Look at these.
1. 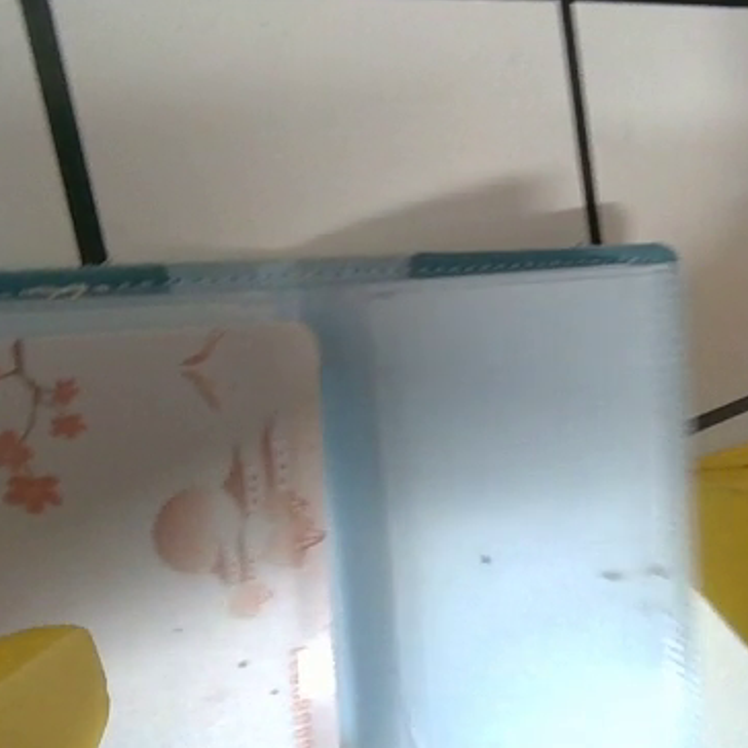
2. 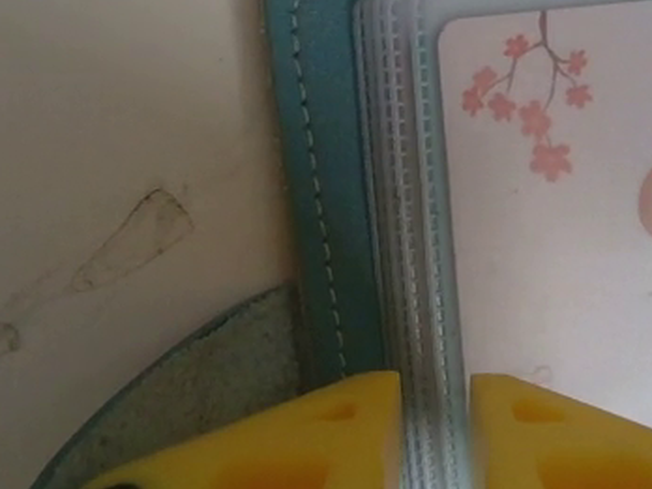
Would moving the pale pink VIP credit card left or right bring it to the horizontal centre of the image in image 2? left
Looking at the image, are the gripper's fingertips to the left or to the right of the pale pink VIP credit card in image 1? right
